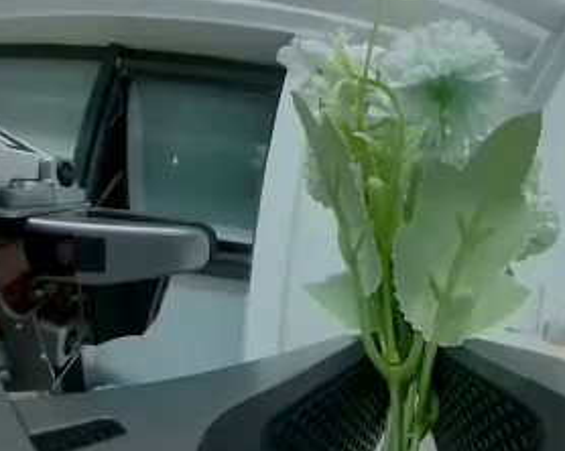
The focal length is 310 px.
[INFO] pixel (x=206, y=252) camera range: 19.3cm.
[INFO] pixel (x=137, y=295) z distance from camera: 20.9cm.
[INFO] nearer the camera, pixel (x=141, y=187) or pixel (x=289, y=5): Pixel (x=289, y=5).
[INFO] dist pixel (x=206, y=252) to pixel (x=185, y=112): 105.2cm.
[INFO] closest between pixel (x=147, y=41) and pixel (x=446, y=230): Pixel (x=446, y=230).
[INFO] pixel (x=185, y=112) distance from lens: 111.3cm.
